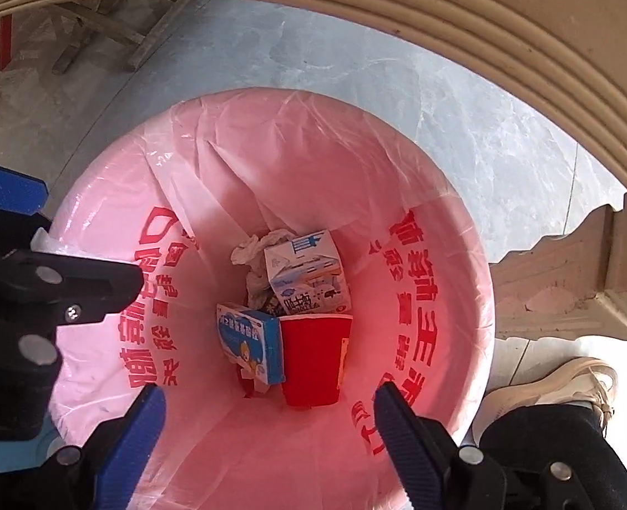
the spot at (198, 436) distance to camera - 0.220 m
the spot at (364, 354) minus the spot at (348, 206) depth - 0.052 m
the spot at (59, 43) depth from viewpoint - 0.572 m
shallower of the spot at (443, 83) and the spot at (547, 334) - The spot at (547, 334)
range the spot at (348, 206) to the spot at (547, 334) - 0.210 m
